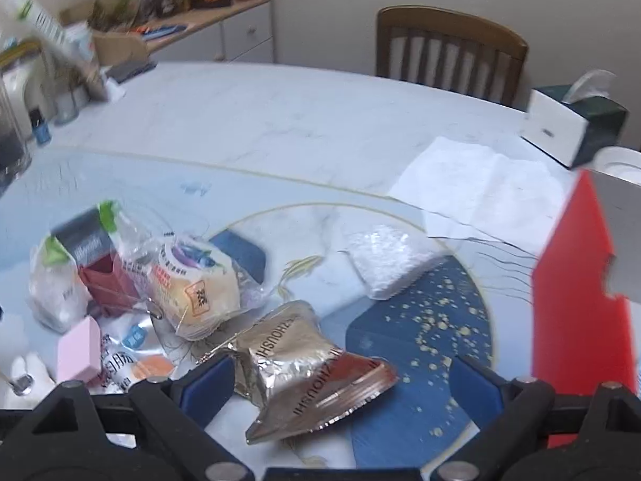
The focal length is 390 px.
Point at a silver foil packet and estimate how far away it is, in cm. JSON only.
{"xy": [303, 382], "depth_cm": 19.5}
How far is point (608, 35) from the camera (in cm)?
80.3
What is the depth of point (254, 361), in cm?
19.6
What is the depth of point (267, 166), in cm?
39.4
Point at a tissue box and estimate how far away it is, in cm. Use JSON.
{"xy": [570, 134], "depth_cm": 39.5}
